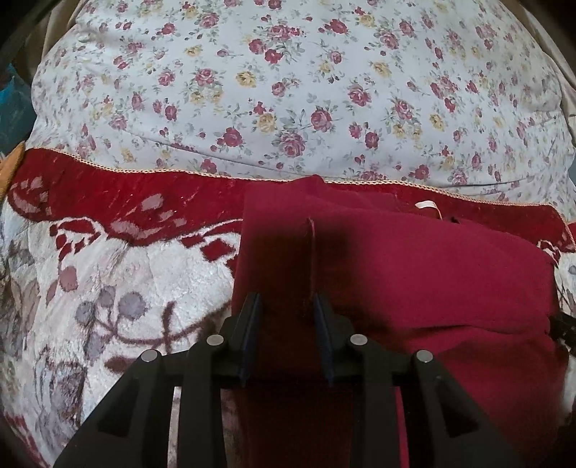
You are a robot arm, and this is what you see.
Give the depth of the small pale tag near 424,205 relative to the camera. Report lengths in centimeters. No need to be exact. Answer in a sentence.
Along the camera's viewing axis, the small pale tag near 424,205 is 22cm out.
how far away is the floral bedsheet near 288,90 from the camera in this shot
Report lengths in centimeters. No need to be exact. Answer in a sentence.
From where the picture was taken, the floral bedsheet near 288,90 is about 22cm away.
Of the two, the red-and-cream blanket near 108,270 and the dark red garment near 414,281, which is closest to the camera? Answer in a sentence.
Of the red-and-cream blanket near 108,270 and the dark red garment near 414,281, the lower depth value goes to the dark red garment.
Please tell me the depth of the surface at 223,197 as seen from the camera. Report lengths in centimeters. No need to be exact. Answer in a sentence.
Along the camera's viewing axis, the surface at 223,197 is 24cm out.
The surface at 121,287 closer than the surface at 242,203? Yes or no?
yes
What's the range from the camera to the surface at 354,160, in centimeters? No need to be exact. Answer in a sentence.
From where the picture was taken, the surface at 354,160 is about 26cm away.
